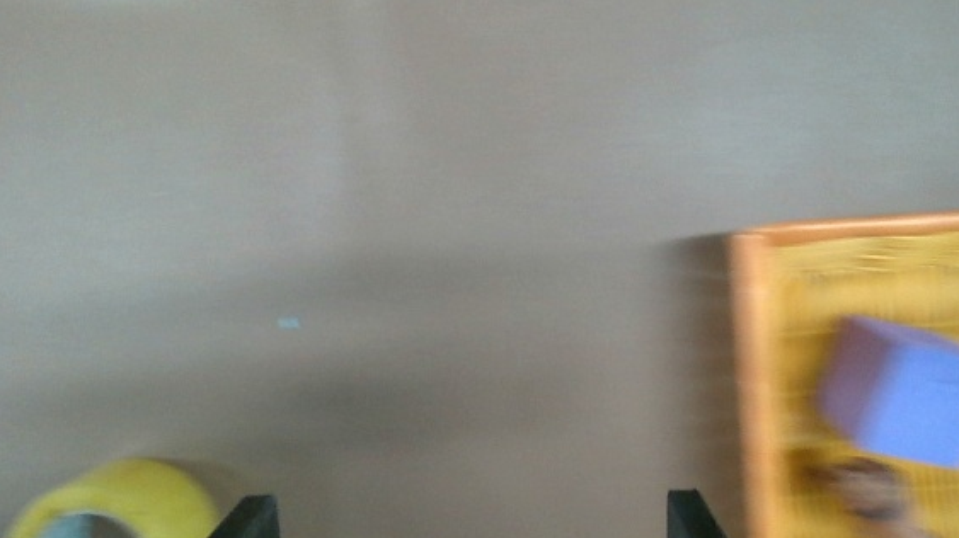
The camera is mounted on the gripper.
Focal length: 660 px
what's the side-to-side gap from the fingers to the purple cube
Right: 21.7 centimetres

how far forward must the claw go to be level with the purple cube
17.2 centimetres

